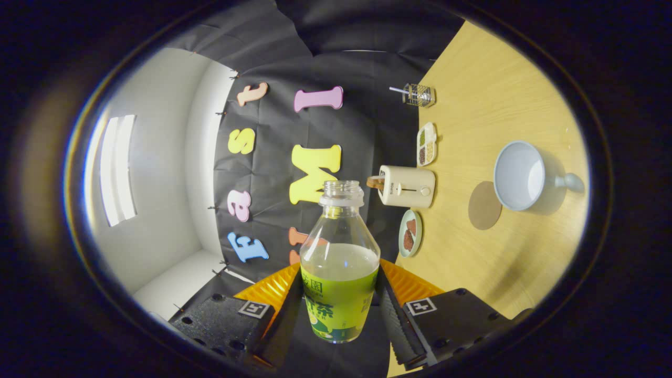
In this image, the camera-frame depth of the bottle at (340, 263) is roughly 10.1 cm.
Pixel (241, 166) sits 98.8 cm from the camera.
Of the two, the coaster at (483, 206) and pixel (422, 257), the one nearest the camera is the coaster at (483, 206).
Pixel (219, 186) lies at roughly 106.5 cm from the camera.
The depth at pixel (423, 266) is 50.7 cm.
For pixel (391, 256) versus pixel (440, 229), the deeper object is pixel (391, 256).
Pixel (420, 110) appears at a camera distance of 68.0 cm.
